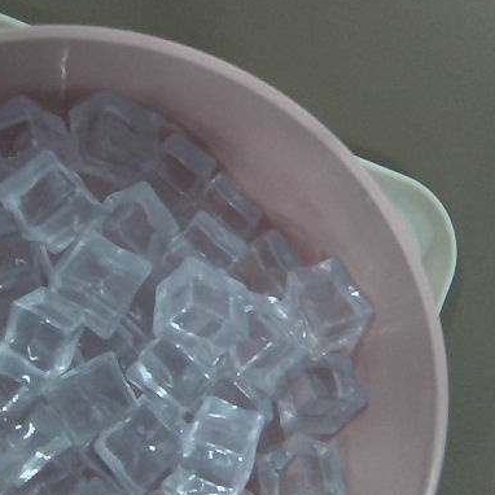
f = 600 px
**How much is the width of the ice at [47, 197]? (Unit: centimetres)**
2.3 centimetres.

